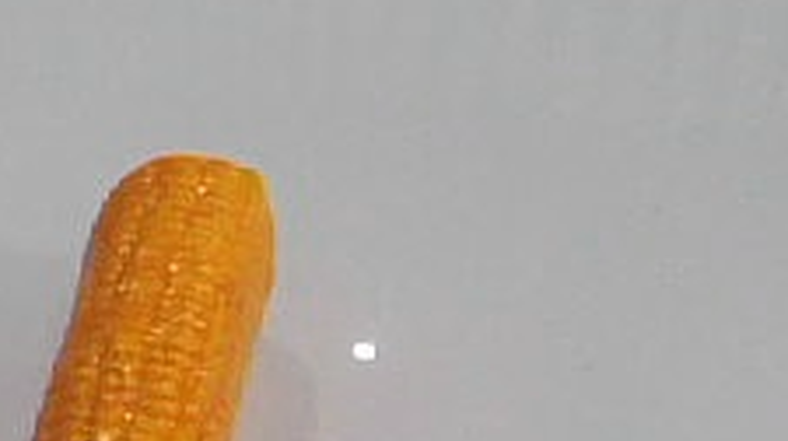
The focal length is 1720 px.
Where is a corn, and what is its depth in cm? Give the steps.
Pixel: (152, 348)
Endpoints: (61, 350), (242, 393)
Span in pixels = √((242 - 61)² + (393 - 350)²) = 186 px
True span ≈ 3.9 cm
Depth = focal length × true span / span in pixels = 1720 × 3.9 / 186 = 36.1 cm
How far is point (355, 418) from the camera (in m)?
0.404
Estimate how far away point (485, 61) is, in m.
0.572
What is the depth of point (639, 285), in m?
0.459
